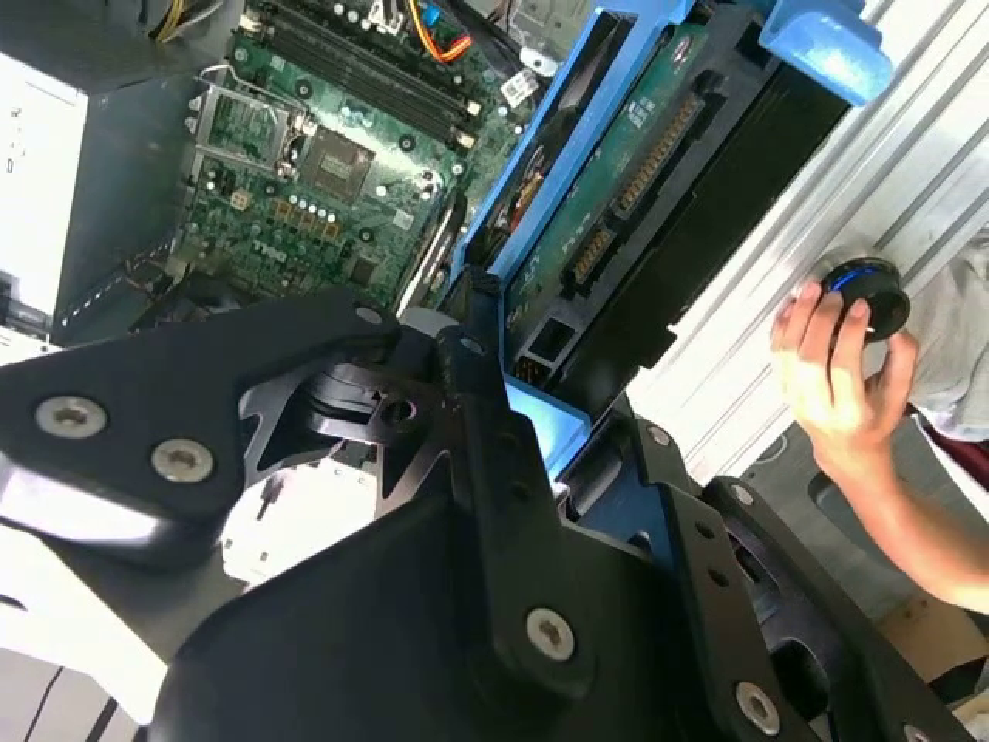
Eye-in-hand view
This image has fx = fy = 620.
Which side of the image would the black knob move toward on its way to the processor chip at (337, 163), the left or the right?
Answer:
left
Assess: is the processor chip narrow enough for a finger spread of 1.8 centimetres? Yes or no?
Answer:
no
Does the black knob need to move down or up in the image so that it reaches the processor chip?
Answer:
up
